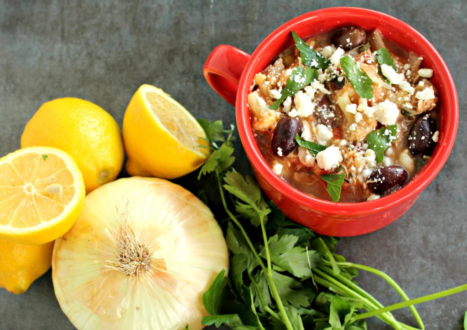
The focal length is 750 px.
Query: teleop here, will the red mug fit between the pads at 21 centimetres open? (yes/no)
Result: yes
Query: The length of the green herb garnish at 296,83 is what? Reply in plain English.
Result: Measured end to end, the green herb garnish at 296,83 is approximately 3.3 centimetres.
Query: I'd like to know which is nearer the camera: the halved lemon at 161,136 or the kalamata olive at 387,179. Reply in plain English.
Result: Of the halved lemon at 161,136 and the kalamata olive at 387,179, nearest the camera position is the kalamata olive.
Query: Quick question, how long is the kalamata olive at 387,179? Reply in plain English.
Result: Along its longest axis, the kalamata olive at 387,179 measures 2.3 centimetres.
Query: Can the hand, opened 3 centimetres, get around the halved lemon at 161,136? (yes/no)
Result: no
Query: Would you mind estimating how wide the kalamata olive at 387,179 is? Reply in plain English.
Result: From the image, the width of the kalamata olive at 387,179 is estimated at 1.4 centimetres.
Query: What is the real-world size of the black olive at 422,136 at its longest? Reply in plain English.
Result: The actual length of the black olive at 422,136 is close to 2.2 centimetres.
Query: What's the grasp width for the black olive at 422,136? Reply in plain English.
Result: The breadth of the black olive at 422,136 is about 1.3 centimetres.
